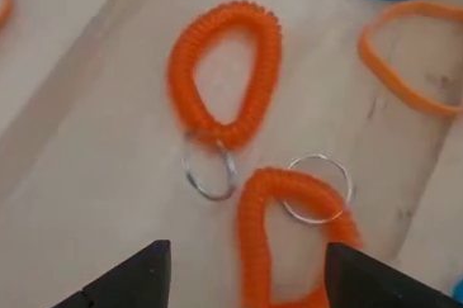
Looking at the picture, what's the actual width of the orange coil seen at (239, 13)?
=> 40 mm
From where this photo was taken, how far away is the orange coil seen at (239, 13)?
=> 156 mm
